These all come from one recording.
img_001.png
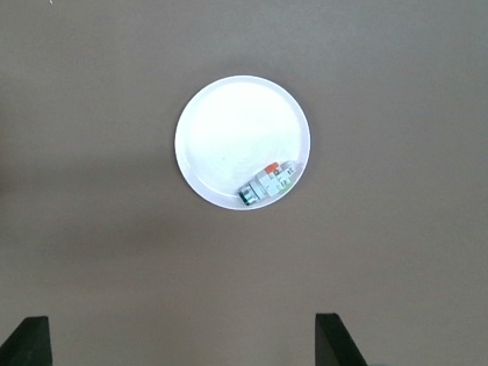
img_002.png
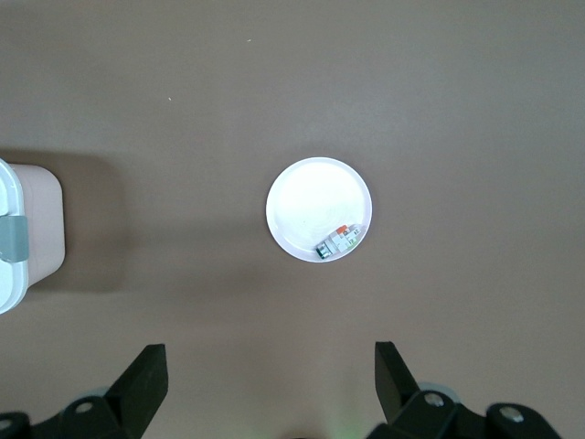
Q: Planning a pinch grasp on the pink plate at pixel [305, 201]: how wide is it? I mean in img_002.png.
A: 18.5 cm
